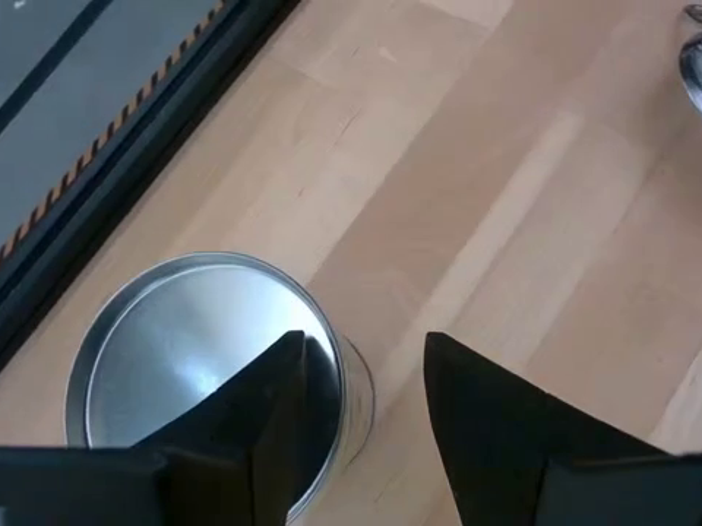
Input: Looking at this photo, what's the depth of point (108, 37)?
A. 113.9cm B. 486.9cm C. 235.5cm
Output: A.
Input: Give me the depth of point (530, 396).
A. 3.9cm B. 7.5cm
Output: B.
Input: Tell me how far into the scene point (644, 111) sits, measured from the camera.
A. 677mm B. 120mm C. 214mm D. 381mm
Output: C.
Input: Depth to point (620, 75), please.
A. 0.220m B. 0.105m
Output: A.
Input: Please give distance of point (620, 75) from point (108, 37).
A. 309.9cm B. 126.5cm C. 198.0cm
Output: B.
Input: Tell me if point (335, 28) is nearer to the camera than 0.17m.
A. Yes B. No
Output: B.
